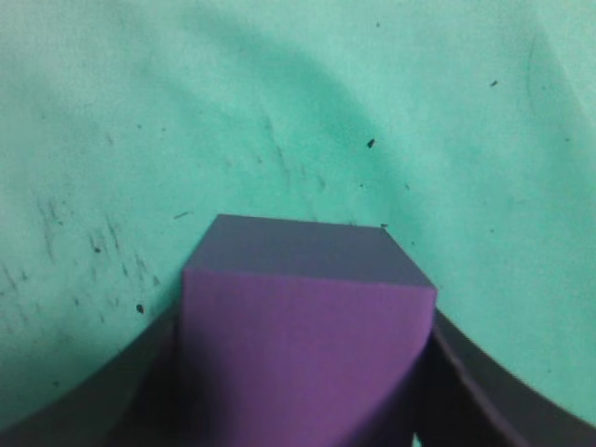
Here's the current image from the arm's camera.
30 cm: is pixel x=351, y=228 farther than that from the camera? No
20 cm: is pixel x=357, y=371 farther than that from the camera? No
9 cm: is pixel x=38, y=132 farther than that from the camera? Yes
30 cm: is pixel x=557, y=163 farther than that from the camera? No
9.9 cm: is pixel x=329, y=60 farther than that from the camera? Yes
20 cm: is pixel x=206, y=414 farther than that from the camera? No
